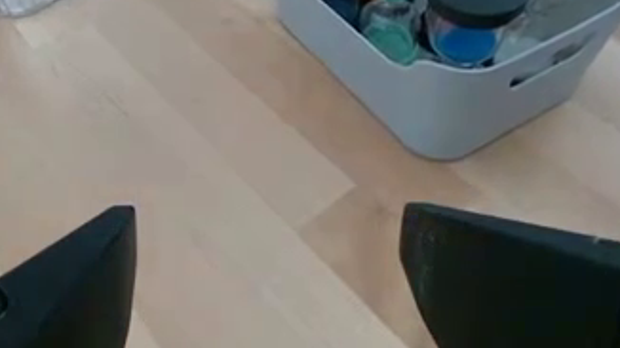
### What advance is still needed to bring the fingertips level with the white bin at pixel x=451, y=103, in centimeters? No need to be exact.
Approx. 20 cm.

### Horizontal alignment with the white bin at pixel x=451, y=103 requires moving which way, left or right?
Right, judging by the image.

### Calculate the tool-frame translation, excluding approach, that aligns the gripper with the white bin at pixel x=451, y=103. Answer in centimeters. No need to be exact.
Move the gripper 11 cm to the right and 4 cm down.

